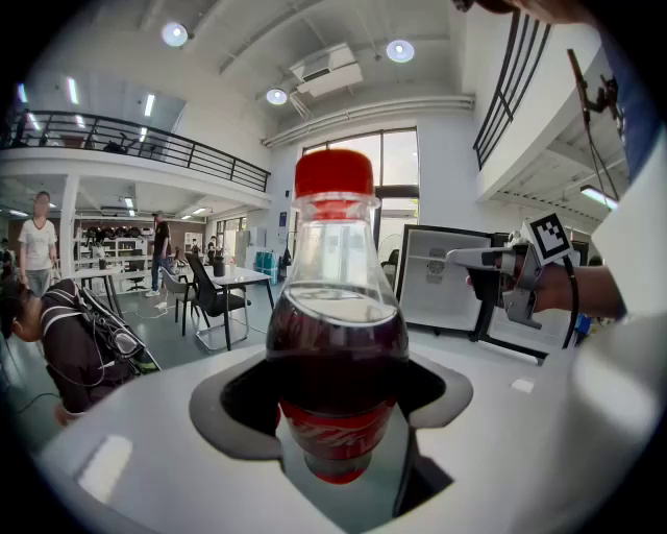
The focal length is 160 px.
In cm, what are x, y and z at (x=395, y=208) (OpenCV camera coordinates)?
(142.2, -134.7, 332.8)

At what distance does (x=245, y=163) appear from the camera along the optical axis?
341.4 cm

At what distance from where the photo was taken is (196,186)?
258.7 centimetres

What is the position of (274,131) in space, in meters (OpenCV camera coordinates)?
(-1.742, -4.029, 3.671)

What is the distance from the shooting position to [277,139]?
11.881 ft

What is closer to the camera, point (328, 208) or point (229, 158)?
point (328, 208)

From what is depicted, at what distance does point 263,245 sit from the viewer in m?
4.873

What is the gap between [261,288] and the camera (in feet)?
12.013

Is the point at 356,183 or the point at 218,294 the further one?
the point at 218,294

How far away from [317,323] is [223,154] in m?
4.663

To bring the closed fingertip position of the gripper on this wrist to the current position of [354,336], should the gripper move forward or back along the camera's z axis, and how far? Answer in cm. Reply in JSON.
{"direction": "back", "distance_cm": 4.3}

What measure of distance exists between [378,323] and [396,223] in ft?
12.205

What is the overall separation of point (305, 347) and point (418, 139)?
4.011 meters

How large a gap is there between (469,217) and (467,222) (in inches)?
4.29

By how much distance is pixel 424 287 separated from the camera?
31.77 inches

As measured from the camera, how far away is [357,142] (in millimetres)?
3424

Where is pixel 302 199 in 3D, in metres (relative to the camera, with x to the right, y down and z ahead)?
(-0.016, -0.035, 0.078)

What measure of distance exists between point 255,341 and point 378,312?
1.933m

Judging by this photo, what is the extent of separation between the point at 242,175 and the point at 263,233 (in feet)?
6.135

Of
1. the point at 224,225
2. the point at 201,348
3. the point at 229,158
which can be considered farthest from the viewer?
the point at 224,225

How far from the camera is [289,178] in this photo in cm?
410.4

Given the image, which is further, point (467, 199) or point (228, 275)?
point (467, 199)

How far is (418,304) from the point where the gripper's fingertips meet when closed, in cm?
87.8

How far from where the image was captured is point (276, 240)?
460.8 cm

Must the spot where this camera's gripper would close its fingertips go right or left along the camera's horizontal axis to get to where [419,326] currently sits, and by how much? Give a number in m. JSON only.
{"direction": "right", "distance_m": 0.472}

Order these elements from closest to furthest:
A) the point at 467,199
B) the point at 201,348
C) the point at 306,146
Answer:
1. the point at 201,348
2. the point at 467,199
3. the point at 306,146

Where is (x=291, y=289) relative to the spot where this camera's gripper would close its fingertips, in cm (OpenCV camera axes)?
(-3.0, -4.2, -2.9)
